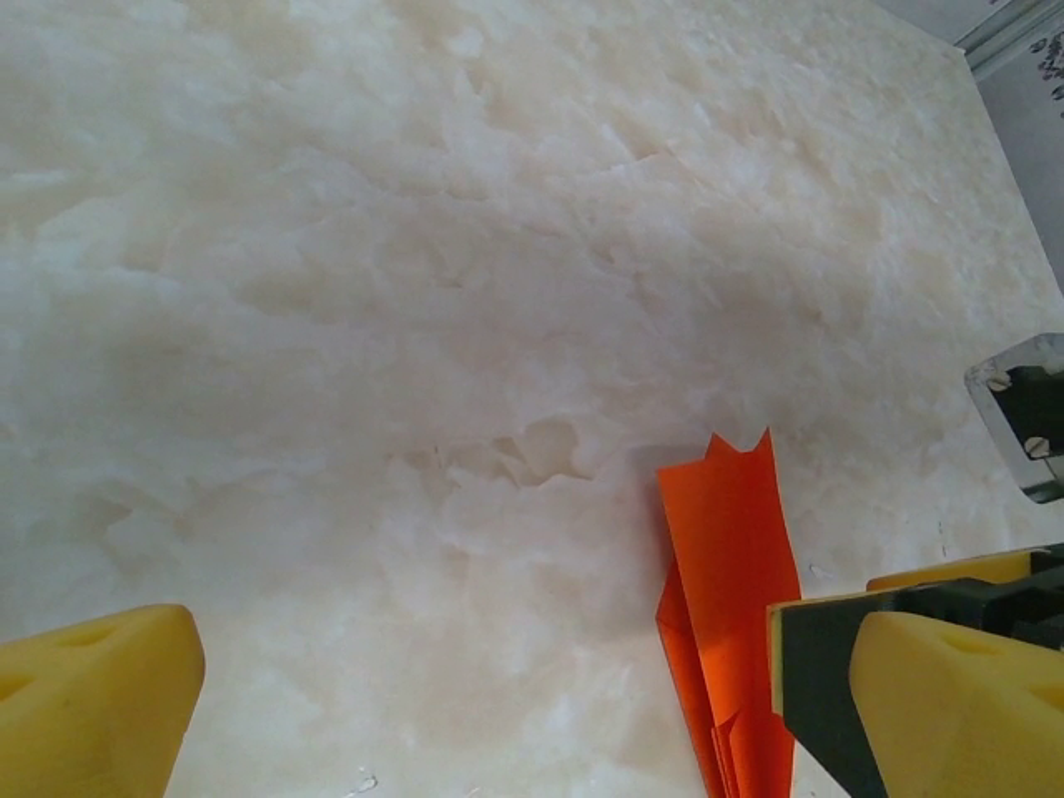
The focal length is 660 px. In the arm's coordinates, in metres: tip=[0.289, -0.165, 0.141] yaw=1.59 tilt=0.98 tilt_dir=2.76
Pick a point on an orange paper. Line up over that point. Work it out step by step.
Orange paper: at (733, 569)
Spot straight below the gripper: (307, 665)
Offset right in the picture ≈ 0.168 m
Offset up in the picture ≈ 0.042 m
Picture right, in the arm's axes = (cos(yaw), sin(yaw)) = (cos(1.59), sin(1.59)) = (-0.019, 1.000)
Picture up, in the arm's axes = (-sin(yaw), cos(yaw)) = (-1.000, -0.019)
Move = offset right * picture right + offset up * picture up = 0.168 * (-0.019, 1.000) + 0.042 * (-1.000, -0.019) = (-0.045, 0.167) m
New position = tip + move = (0.289, -0.165) + (-0.045, 0.167) = (0.244, 0.002) m
Distance to move = sqrt((-0.045)^2 + 0.167^2) = 0.173 m
Lined up to begin with (within 0.02 m)? 0.173 >= 0.02, so no
